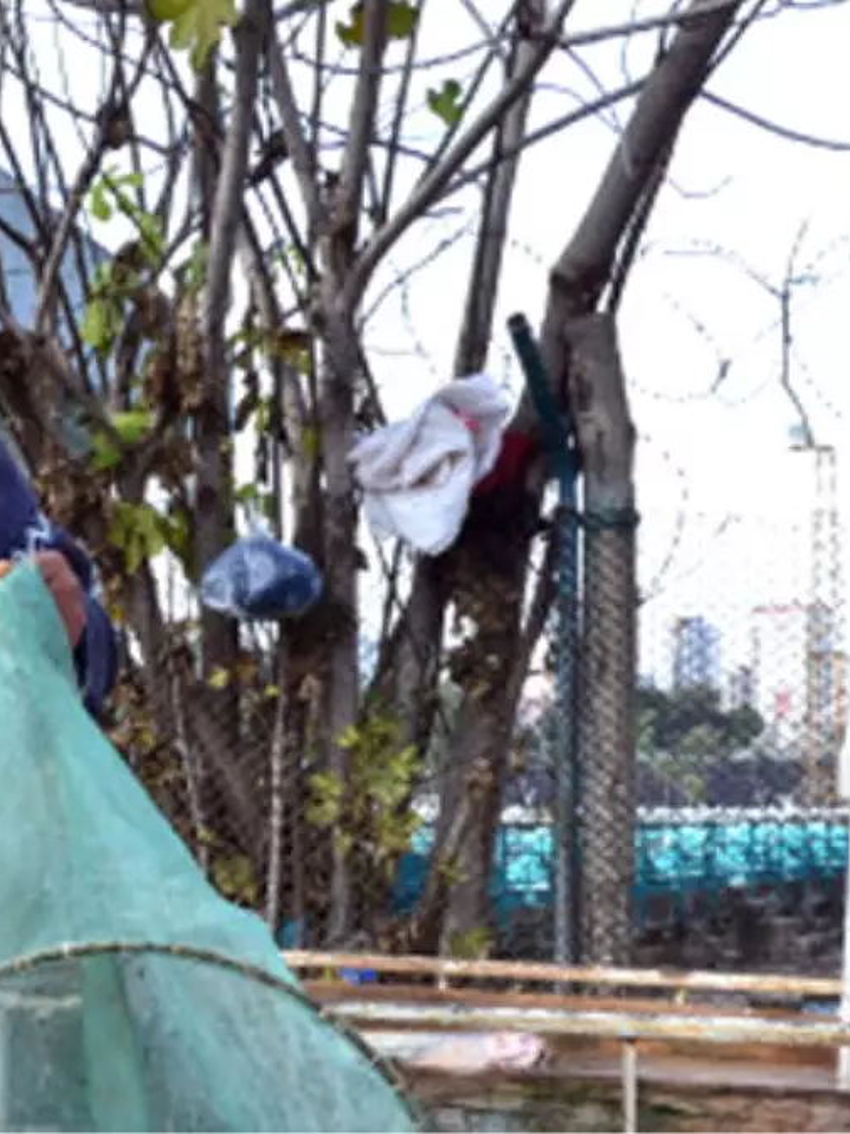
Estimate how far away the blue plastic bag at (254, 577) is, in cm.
550.0
